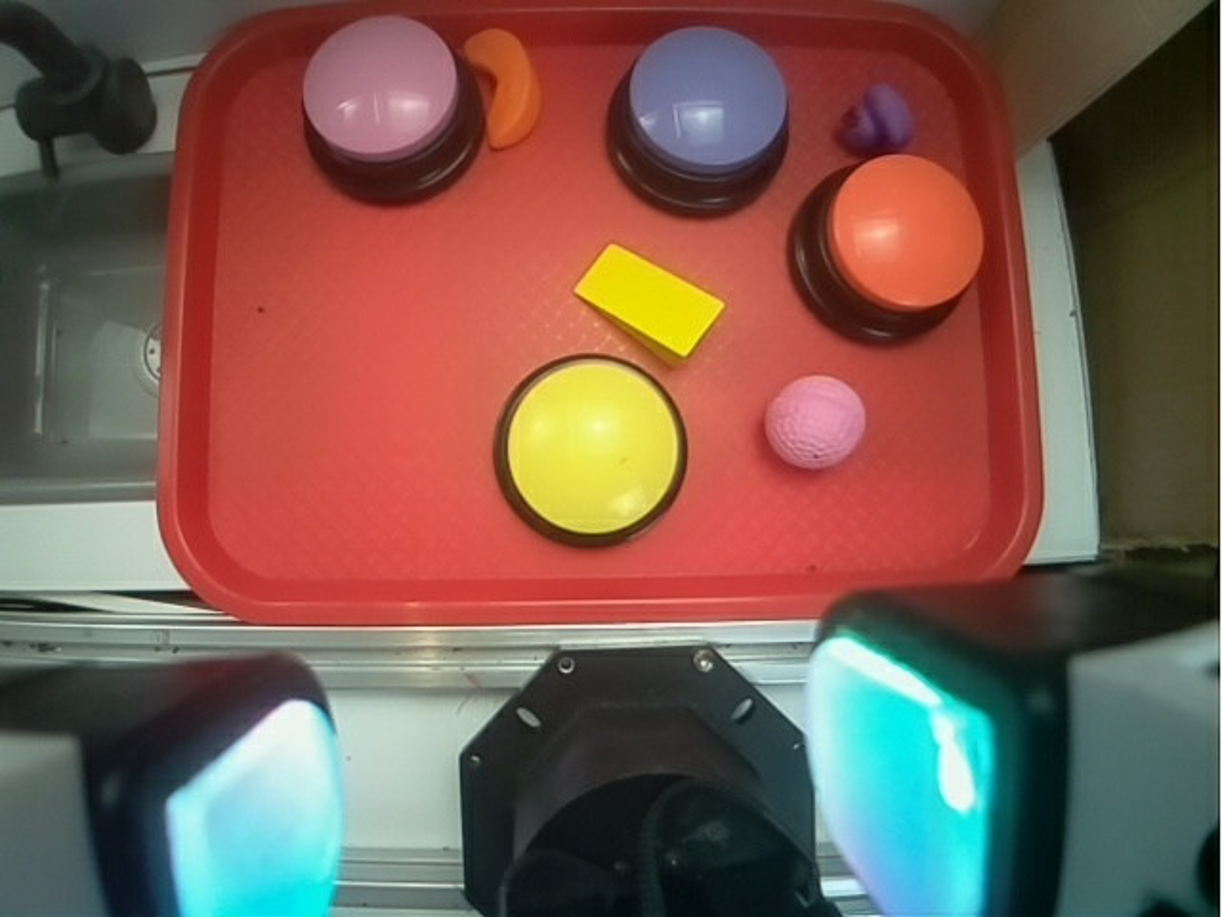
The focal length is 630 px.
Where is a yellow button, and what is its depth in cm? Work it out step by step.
Position in the image: (589, 449)
Endpoints: (529, 378), (649, 522)
Apparent size = √((649 − 529)² + (522 − 378)²) = 187 px
True size ≈ 7.8 cm
Distance from the camera = focal length × true size / apparent size = 630 × 7.8 / 187 = 26.3 cm
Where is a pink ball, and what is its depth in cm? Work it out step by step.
Position in the image: (816, 423)
Endpoints: (780, 458), (851, 388)
Apparent size = √((851 − 780)² + (458 − 388)²) = 100 px
True size ≈ 4.0 cm
Distance from the camera = focal length × true size / apparent size = 630 × 4.0 / 100 = 25.2 cm
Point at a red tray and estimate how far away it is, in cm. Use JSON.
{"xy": [212, 344], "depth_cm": 29.6}
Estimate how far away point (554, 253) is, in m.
0.298
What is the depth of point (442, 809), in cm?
28.2
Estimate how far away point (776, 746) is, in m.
0.261
